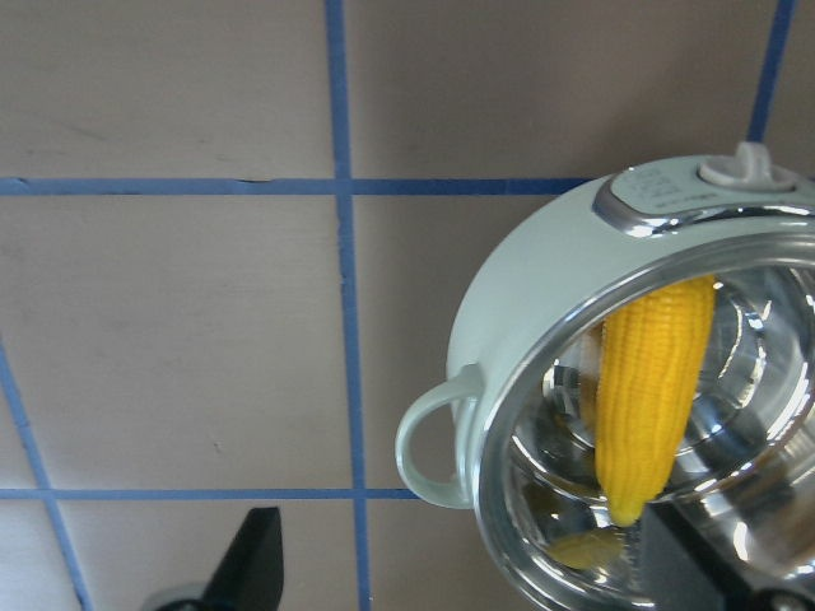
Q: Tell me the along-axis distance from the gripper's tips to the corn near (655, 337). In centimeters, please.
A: 13.0 centimeters more.
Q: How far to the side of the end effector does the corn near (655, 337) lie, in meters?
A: Something like 0.107 meters to the right.
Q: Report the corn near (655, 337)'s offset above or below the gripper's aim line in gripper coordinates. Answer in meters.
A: You'd move 0.029 meters up.
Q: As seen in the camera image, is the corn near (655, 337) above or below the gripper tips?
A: The corn near (655, 337) appears above the gripper tips in the camera image.
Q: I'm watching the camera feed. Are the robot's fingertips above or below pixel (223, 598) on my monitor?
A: In the camera image, the robot's fingertips are above pixel (223, 598).
